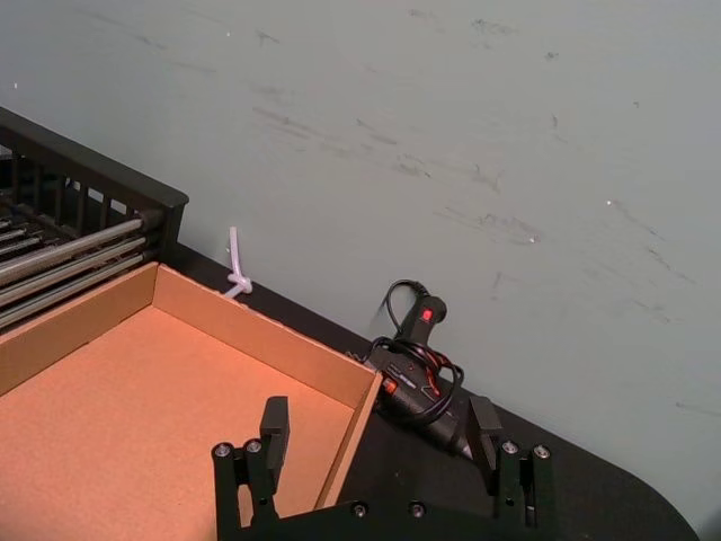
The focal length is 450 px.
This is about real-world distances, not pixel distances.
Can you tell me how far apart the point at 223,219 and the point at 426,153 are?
0.211 metres

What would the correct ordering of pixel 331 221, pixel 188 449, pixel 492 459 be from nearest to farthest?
1. pixel 492 459
2. pixel 188 449
3. pixel 331 221

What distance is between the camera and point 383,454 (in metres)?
0.317

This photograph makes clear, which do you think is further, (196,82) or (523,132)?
(196,82)

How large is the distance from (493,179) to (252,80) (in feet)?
0.742

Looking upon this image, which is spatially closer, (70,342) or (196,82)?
(70,342)

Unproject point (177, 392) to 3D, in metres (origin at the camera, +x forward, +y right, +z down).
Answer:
(0.297, -0.125, 0.078)

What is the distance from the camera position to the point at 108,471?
0.775 feet

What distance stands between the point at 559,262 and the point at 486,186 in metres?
0.090

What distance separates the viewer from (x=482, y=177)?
14.44 inches

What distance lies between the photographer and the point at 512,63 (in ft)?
1.098

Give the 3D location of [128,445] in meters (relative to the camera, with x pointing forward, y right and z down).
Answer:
(0.253, -0.135, 0.097)

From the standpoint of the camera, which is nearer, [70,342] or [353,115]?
[70,342]

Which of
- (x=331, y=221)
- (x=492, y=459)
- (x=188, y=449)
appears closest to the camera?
(x=492, y=459)

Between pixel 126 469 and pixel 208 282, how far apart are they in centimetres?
21.1

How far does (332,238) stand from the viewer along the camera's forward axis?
420 mm

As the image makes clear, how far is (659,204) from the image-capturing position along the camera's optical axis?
34.0 cm

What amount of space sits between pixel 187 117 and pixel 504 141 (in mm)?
290

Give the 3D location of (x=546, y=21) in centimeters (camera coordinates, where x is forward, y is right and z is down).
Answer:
(32.1, 13.4, -18.6)

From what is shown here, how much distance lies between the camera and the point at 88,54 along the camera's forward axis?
1.404 feet

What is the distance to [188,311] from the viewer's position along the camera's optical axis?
355 mm

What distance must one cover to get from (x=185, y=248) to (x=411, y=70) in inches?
11.20

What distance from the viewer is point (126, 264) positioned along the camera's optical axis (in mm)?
325
